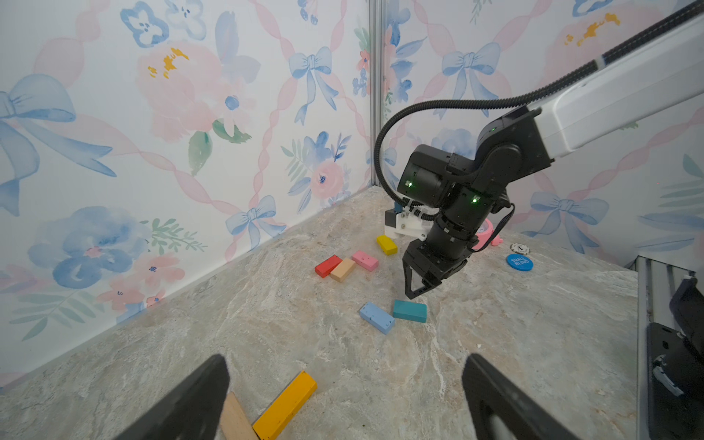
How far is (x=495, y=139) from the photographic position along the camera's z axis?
267mm

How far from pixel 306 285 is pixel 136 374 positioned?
308 mm

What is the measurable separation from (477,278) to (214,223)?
610 mm

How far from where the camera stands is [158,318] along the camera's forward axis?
19.28 inches

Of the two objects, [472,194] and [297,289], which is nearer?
[472,194]

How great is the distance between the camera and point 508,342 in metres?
0.406

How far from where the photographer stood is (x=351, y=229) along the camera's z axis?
2.299 feet

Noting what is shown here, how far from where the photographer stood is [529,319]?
437 mm

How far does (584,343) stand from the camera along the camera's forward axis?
15.61 inches

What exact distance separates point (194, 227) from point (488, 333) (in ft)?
2.071

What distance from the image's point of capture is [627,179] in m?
0.521

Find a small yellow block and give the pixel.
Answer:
(386, 244)

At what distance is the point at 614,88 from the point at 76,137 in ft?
2.299

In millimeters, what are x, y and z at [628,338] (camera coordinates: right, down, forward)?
(456, 173, 397)

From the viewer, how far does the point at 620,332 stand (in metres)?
0.407

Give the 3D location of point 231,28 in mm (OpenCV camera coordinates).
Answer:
(-239, -378, 507)

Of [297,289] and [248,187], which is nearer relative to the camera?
[297,289]

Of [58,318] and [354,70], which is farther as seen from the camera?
[354,70]
